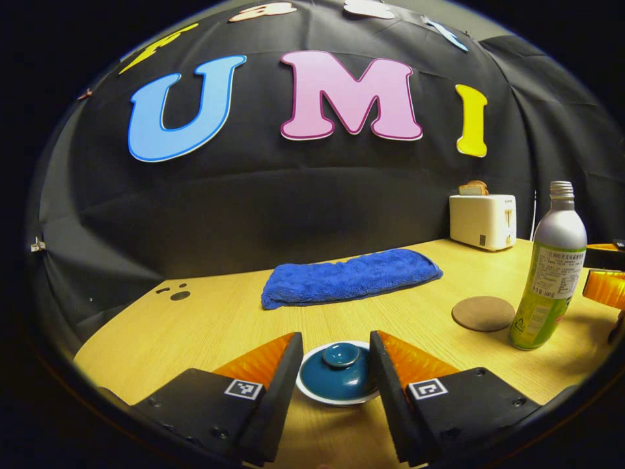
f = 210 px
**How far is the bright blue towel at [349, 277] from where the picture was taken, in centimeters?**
approx. 36.1 cm

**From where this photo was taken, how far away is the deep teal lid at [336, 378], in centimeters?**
approx. 10.8 cm

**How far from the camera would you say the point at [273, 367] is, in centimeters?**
approx. 9.4 cm

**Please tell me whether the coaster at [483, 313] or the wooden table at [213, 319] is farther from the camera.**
the wooden table

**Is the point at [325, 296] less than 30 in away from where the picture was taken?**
yes

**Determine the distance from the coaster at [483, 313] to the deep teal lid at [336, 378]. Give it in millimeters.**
approx. 233 mm

